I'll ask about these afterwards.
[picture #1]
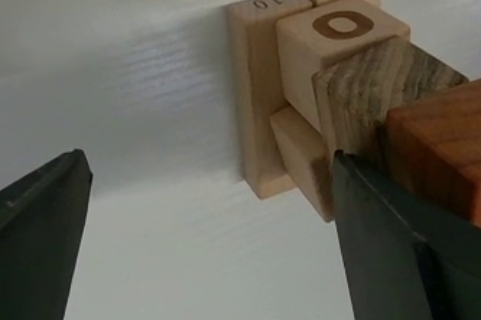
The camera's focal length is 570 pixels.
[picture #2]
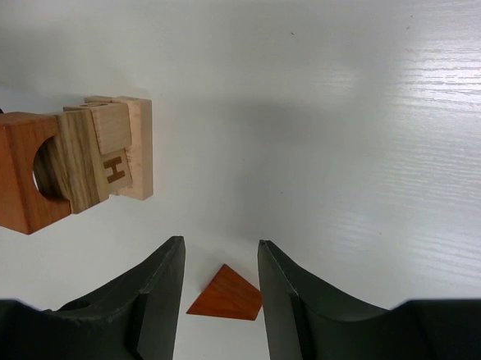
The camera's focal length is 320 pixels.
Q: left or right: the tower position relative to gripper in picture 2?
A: left
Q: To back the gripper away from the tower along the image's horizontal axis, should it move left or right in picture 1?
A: left
